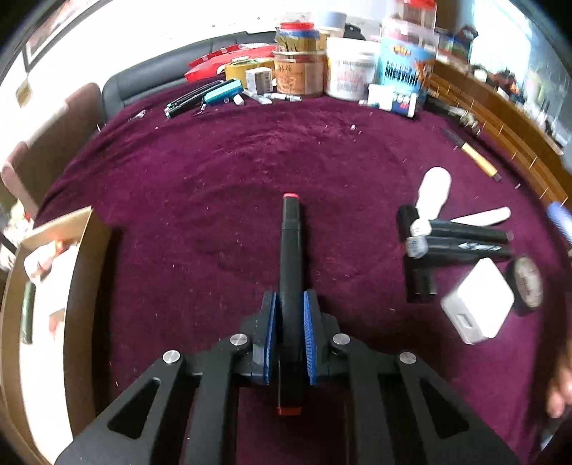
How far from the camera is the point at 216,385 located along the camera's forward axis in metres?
0.06

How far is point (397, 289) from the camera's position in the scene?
13.4 centimetres

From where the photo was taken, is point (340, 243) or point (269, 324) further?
point (340, 243)

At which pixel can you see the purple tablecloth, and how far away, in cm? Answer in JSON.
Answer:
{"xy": [215, 172], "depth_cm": 20.3}

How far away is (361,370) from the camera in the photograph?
6.1 cm

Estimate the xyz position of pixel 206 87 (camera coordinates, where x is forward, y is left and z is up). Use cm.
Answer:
(34.2, 16.4, 31.1)

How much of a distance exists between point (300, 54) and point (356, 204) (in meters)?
0.26

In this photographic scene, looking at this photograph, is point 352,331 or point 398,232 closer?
point 352,331

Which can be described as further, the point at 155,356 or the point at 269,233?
the point at 269,233

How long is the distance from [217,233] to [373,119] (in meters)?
0.26

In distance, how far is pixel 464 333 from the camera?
0.341 ft

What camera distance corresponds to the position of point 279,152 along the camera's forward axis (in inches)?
8.50

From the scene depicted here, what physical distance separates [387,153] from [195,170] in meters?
0.21

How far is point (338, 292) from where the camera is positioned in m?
0.14

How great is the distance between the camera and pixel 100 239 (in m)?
0.14

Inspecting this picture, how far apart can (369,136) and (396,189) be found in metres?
0.09

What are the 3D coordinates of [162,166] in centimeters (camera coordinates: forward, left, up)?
(21.7, 14.5, 8.7)

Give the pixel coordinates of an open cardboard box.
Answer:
(77, 272)

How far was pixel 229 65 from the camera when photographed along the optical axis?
330mm
